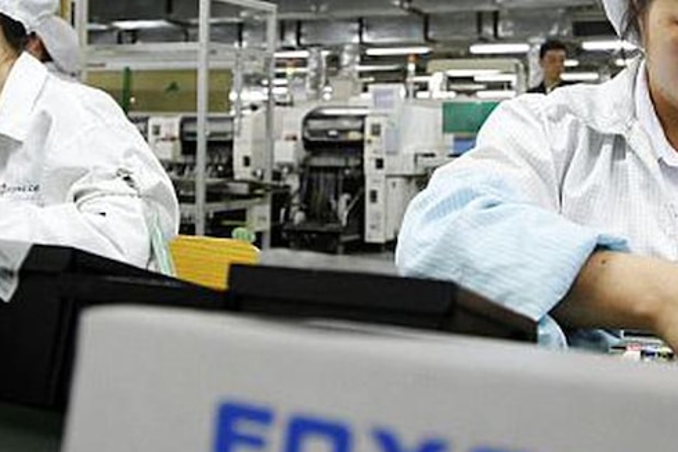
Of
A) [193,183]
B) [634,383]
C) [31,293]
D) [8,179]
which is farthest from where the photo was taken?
[193,183]

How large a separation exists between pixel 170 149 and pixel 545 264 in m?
6.03

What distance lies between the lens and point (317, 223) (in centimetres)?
700

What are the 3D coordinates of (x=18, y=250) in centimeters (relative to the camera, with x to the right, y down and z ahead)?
(-22, 2, 72)

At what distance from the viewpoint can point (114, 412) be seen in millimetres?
478

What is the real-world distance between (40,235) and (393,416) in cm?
132

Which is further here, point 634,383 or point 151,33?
point 151,33

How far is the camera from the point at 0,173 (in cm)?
203

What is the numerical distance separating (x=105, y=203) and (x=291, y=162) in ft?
17.1

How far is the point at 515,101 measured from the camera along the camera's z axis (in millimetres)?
1239

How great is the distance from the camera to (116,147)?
6.30 feet

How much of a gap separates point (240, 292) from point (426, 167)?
20.8 ft

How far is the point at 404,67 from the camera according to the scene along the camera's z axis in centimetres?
1571

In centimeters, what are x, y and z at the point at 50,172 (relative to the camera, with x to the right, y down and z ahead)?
(-53, -10, 194)

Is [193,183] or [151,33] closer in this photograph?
[193,183]

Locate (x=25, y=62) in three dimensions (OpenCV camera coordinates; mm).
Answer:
(-613, -319, 2062)

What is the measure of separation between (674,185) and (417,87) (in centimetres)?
1261

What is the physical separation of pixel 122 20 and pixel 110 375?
1120 cm

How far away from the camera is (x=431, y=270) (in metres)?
0.87

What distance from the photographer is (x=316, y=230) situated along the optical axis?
22.2 ft

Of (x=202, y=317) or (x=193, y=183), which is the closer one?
(x=202, y=317)

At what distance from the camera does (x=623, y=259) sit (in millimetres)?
755

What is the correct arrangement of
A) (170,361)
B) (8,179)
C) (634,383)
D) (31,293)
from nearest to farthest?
(634,383), (170,361), (31,293), (8,179)
